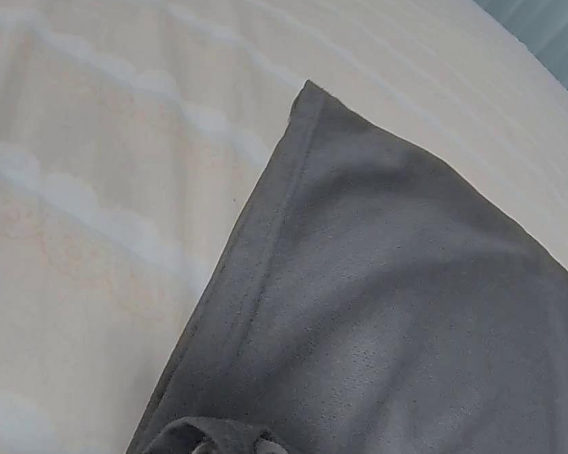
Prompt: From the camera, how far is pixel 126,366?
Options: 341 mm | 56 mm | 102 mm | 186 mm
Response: 102 mm

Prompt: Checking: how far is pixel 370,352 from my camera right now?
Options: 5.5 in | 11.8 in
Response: 5.5 in

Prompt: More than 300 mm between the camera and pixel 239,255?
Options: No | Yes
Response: No

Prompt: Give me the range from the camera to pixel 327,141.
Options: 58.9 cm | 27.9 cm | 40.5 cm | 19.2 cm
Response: 19.2 cm

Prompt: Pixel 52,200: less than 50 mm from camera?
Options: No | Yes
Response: No

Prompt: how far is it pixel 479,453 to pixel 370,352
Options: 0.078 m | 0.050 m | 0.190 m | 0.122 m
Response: 0.078 m

